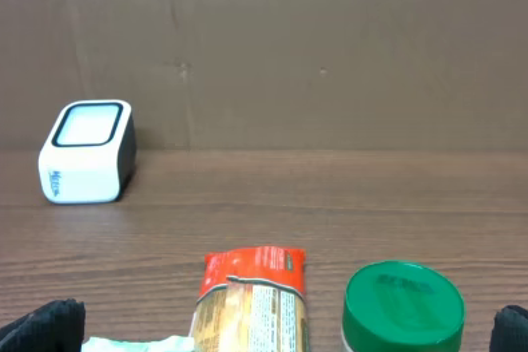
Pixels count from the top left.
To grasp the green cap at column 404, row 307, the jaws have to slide right.
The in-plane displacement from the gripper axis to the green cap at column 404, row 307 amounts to 0.06 m right and 0.10 m down.
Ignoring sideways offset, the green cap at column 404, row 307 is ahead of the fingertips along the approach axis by 0.11 m.
